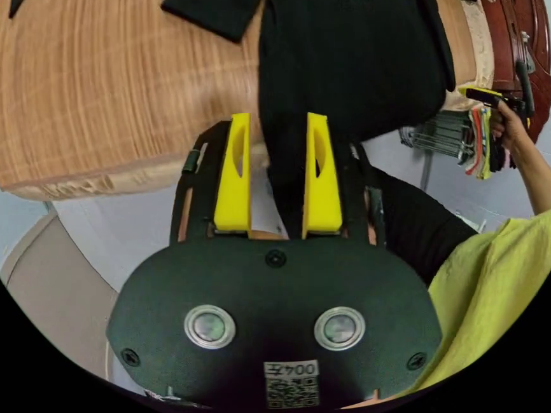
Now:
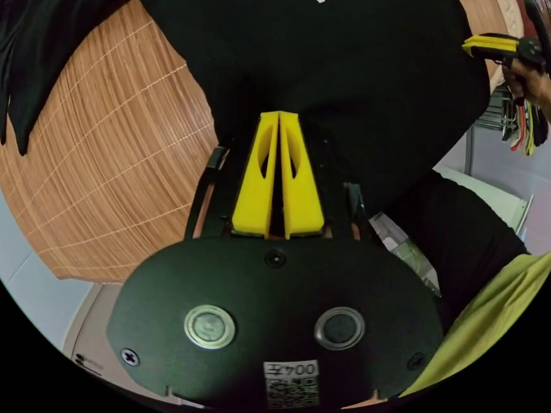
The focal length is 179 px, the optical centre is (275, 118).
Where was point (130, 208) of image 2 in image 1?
[147, 64]
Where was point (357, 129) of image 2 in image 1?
[339, 56]
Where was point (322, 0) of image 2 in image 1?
out of view
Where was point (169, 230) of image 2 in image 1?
[176, 92]
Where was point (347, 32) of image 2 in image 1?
out of view
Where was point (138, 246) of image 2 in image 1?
[129, 112]
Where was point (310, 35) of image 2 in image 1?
out of view
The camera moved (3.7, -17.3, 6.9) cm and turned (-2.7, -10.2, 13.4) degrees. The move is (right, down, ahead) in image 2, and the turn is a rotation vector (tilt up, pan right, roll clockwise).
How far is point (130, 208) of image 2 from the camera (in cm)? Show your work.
Match in image 1: (147, 64)
Lens distortion: too large to triangulate
Depth by eye ~ 18.0 cm
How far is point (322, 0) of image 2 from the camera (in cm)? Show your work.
Match in image 1: out of view, so can't triangulate
Depth by eye ~ 17.3 cm
